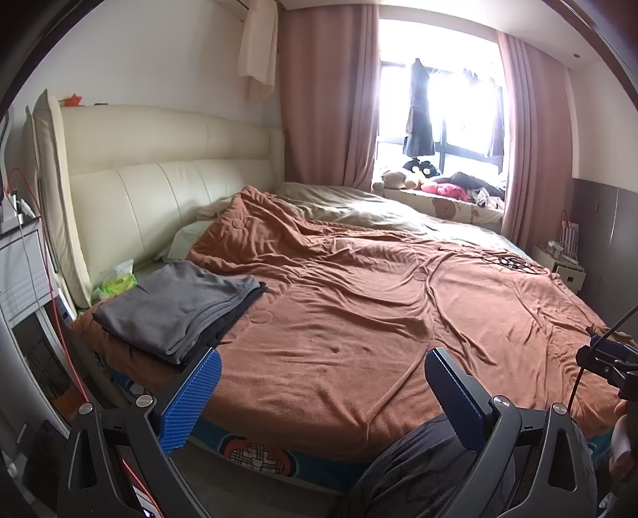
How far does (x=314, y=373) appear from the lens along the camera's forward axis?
38.4cm

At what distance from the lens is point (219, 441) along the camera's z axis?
1.246 ft

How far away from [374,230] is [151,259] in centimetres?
99.1

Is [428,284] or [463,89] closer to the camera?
[428,284]

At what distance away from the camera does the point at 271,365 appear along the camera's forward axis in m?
0.40

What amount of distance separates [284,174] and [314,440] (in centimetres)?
176.3

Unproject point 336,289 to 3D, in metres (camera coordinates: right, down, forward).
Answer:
(0.043, 0.038, 0.669)

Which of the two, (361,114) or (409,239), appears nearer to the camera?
(409,239)

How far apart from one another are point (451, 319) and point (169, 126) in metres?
1.20

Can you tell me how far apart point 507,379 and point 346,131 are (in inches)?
66.61

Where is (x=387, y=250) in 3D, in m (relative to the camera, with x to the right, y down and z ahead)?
(0.253, -0.094, 0.909)

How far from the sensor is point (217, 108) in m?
1.04

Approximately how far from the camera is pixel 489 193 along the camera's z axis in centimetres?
163.5

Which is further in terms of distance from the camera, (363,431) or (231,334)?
(231,334)

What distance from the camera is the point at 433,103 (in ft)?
5.59

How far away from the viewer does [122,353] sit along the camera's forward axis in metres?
0.35

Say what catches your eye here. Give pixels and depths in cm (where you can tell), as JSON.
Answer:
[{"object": "nightstand", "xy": [562, 263]}, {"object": "tissue pack", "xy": [116, 281], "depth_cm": 53.3}, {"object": "brown blanket", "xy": [359, 319], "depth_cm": 53.4}, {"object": "cream headboard", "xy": [160, 179], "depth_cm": 74.0}]

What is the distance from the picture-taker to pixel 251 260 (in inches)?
30.71
